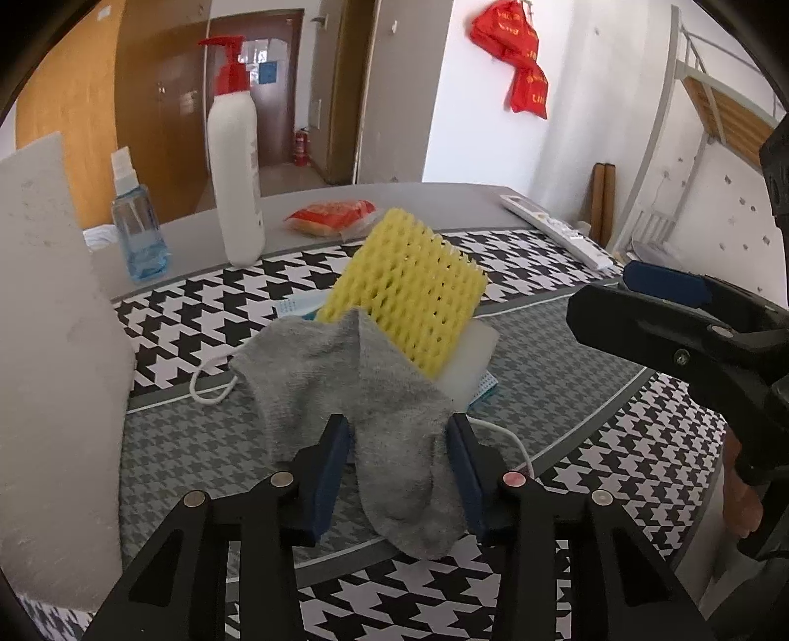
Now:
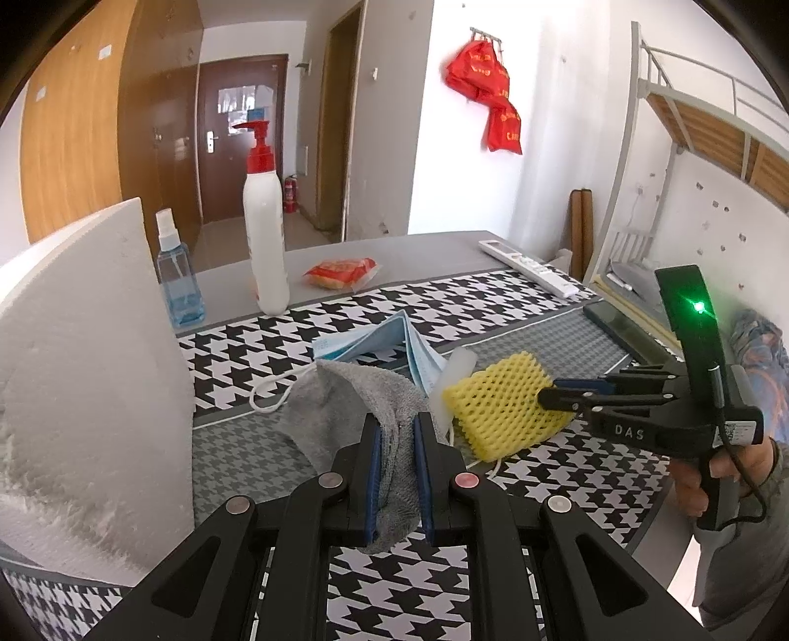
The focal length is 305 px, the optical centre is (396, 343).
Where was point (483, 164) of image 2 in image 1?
[504, 124]
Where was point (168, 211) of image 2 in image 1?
[124, 150]
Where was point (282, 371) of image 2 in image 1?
[237, 338]
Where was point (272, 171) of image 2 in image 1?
[245, 94]
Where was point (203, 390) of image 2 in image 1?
[145, 362]
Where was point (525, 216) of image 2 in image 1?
[546, 183]
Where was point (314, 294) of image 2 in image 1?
[295, 242]
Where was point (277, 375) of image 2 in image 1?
[230, 345]
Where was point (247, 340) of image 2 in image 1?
[205, 298]
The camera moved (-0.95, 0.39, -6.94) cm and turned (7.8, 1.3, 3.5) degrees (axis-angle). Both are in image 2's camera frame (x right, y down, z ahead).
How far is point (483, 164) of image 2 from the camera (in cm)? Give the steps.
Same point in image 1: (504, 124)
Lens distortion: too large to triangulate
Depth by eye ≈ 131.6 cm
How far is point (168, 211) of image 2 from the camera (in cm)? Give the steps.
Same point in image 1: (124, 150)
Lens distortion: too large to triangulate
Depth by eye ≈ 21.4 cm
